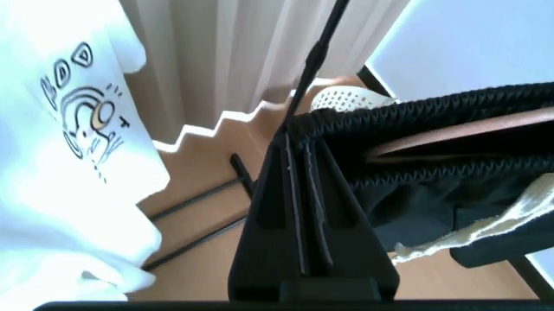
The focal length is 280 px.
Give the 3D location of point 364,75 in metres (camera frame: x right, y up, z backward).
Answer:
(0.556, 0.488, -1.686)

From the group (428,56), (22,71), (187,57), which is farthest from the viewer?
(428,56)

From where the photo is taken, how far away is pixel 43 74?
311 millimetres

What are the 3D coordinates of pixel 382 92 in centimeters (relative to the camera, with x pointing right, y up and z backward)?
(63.5, 37.2, -161.7)

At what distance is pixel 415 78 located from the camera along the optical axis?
143.4 cm

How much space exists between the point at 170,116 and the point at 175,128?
0.105 m

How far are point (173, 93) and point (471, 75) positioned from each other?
1234 mm

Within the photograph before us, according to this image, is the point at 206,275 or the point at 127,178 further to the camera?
the point at 206,275

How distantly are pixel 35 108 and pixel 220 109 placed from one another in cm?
96.7

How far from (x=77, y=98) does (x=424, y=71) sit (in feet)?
4.840

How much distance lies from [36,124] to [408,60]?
1.570 metres

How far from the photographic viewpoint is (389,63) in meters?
1.562

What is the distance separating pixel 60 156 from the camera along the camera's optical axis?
1.154 feet

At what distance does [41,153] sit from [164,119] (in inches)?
30.22

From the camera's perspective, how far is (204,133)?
4.371ft

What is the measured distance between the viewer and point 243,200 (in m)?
1.200

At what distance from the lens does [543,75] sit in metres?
0.979

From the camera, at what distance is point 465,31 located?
1165mm

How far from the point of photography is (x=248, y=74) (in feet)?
3.661

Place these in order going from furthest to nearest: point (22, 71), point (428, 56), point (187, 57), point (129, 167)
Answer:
point (428, 56) > point (187, 57) > point (129, 167) > point (22, 71)

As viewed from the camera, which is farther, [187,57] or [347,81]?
[347,81]

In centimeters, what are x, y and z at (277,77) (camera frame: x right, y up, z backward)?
(1.9, 35.2, -124.8)
